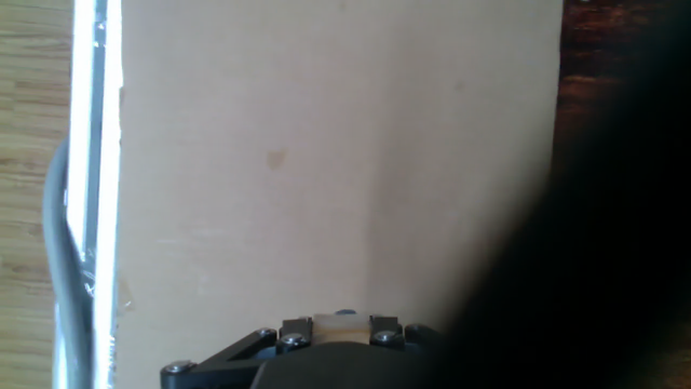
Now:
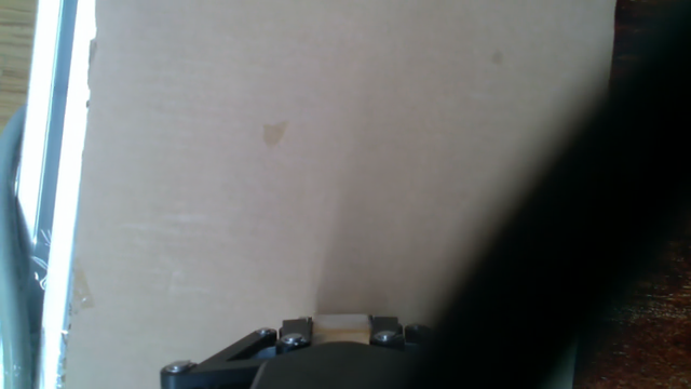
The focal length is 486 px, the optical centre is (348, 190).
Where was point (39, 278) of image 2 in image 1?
[89, 287]
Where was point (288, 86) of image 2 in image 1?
[287, 119]
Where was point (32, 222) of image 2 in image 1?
[80, 241]
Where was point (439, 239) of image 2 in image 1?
[419, 240]
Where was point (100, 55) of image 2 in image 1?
[128, 101]
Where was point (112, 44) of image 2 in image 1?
[137, 91]
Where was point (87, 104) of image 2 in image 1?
[120, 142]
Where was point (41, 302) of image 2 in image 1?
[92, 307]
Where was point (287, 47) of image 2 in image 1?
[284, 85]
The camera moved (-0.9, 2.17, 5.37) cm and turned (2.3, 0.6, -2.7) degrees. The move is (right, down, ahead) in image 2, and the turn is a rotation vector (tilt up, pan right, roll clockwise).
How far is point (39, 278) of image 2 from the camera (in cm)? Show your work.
Same point in image 1: (89, 287)
Lens distortion: small
With the camera's turn undone = (89, 287) rotated by (-2.3, -0.6, 2.7) degrees = (75, 295)
Parallax in x = 75 − 39 = 36 px
Pixels from centre = 75 − 348 = -273 px
Depth = (focal length × move right − pixels from centre × move ahead) / parallax = (486 × (-0.9) − (-273) × 5.37) / 36 = (-437.4 − (-1466.01)) / 36 = 1028.61 / 36 = 28.6 cm
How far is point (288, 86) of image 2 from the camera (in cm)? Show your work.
Same point in image 1: (287, 119)
Lens distortion: small
With the camera's turn undone = (287, 119) rotated by (-2.3, -0.6, 2.7) degrees = (285, 136)
Parallax in y = 136 − 86 = 50 px
Pixels from centre = 136 − 190 = -54 px
Depth = (focal length × move down − pixels from centre × move ahead) / parallax = (486 × 2.17 − (-54) × 5.37) / 50 = (1054.62 − (-289.98)) / 50 = 1344.6 / 50 = 26.9 cm
